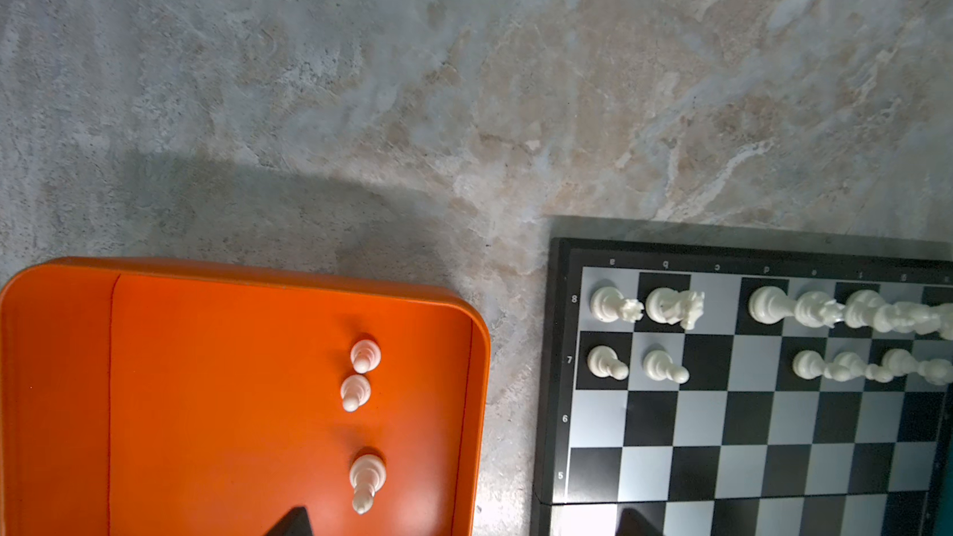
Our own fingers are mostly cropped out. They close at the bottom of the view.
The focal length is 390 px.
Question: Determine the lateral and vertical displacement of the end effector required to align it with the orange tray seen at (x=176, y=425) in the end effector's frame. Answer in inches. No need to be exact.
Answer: left 6 inches, then down 2 inches

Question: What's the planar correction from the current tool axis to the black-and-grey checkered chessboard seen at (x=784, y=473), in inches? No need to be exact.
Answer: right 8 inches, then down 4 inches

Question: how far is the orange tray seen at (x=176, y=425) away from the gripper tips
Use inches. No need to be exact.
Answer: 7 inches

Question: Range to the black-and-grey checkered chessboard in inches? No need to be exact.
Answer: 9 inches

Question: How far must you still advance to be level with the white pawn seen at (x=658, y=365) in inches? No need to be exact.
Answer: 4 inches

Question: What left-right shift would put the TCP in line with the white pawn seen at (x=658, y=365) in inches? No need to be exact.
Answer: right 4 inches

